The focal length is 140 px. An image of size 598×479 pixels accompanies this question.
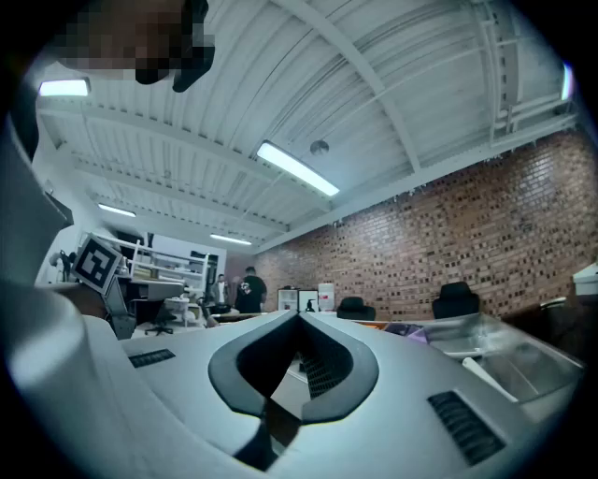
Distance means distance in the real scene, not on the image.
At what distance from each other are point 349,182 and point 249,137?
2.263m

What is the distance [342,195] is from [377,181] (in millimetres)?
924

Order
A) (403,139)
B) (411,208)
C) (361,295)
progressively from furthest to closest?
(361,295)
(411,208)
(403,139)

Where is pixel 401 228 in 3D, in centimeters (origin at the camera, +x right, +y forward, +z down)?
(198.4, 217.9, -22.2)

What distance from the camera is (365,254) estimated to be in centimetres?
277.6

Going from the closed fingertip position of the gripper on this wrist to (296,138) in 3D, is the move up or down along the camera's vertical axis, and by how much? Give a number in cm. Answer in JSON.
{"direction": "up", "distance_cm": 179.9}

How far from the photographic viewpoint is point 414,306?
1.663m

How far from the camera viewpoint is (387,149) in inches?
76.28

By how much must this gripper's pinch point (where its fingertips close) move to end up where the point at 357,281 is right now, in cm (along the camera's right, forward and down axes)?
(141.1, 269.5, 81.0)

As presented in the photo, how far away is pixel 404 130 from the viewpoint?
4.513ft

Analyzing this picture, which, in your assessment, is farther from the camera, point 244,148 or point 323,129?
point 244,148

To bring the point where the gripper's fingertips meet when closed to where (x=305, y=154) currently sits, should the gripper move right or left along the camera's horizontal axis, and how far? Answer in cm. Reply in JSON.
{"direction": "right", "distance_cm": 25.0}

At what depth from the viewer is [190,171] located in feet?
10.249

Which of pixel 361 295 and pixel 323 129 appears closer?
pixel 323 129

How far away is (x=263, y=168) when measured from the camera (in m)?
3.012

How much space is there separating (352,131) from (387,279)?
8.446 feet

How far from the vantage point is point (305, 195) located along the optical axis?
11.642 feet

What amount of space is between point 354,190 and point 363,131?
1.527m

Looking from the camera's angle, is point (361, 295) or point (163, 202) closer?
point (361, 295)

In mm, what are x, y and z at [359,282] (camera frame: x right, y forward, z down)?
(1424, 2752, 871)

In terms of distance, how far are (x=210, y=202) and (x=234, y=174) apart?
1.634 meters

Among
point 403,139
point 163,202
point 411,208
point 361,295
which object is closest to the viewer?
point 403,139

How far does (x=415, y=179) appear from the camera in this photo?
2019 mm

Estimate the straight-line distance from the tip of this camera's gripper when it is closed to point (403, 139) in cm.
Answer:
272.1

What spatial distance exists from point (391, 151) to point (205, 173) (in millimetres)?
4331

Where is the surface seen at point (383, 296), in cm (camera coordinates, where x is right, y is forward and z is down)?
(165.6, 219.1, 99.7)

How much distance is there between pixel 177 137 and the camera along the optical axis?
6.495 ft
